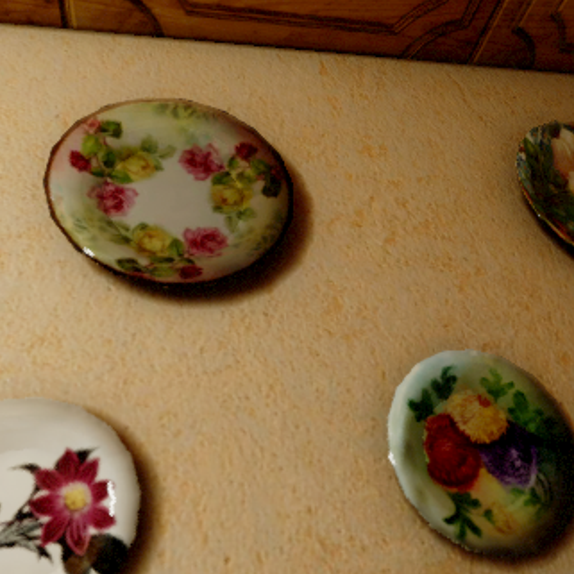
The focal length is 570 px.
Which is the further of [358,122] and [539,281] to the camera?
[358,122]

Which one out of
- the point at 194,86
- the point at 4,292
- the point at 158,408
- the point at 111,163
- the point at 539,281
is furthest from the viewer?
the point at 194,86

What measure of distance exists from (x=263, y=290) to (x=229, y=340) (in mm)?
103

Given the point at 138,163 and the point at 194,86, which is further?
the point at 194,86

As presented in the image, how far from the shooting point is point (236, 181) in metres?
0.98

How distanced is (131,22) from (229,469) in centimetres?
85

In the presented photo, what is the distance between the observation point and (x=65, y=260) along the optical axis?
0.86 meters

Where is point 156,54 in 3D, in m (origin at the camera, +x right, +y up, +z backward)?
(-0.24, 0.43, -1.13)

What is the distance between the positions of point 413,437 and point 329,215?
41 cm

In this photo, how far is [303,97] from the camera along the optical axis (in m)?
1.15

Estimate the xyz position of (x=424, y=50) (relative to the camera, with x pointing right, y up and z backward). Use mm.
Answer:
(304, 509, -1271)

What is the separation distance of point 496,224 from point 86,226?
2.35ft

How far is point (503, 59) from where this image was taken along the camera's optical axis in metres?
1.32

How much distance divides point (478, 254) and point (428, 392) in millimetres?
318

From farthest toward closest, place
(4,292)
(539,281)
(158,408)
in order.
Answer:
(539,281) > (4,292) > (158,408)

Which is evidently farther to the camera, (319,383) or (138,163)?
(138,163)

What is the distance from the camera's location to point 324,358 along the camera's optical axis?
850 millimetres

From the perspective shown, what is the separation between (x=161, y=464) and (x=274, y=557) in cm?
18

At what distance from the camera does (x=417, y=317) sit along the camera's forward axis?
3.02 feet

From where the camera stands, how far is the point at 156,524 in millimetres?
686

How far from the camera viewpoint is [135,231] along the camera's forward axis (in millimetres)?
890

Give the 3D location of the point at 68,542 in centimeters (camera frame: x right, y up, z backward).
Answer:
(-25, -29, -65)

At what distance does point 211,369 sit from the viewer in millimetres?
808
